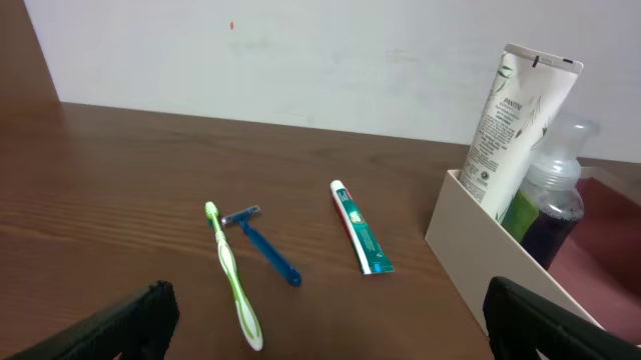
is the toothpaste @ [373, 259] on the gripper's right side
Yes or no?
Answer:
Yes.
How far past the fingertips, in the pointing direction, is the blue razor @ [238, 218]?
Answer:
24.3 cm or so.
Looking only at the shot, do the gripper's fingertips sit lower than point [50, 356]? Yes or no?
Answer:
No.
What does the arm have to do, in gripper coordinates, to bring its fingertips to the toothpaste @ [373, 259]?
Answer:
In the gripper frame, the offset from the fingertips to the toothpaste @ [373, 259] is 5.0 cm right, 14.2 cm down and 18.6 cm forward.
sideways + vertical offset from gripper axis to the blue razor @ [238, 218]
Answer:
Move the gripper 9.6 cm left and 13.0 cm down.
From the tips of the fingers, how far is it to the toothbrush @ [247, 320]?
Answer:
Close to 18.7 cm.
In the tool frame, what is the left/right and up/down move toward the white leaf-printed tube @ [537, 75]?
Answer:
Go 16.4 cm right and 3.6 cm up.
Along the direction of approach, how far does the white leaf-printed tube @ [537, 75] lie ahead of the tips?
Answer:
18.6 cm ahead.
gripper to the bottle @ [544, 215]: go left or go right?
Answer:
Looks like right.
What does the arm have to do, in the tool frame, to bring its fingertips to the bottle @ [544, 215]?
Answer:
In the end effector's own frame, reaching the bottle @ [544, 215] takes a move of 18.5 cm right, 7.2 cm down and 15.9 cm forward.
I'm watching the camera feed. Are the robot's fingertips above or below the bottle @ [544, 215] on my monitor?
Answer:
In the image, the robot's fingertips are below the bottle @ [544, 215].
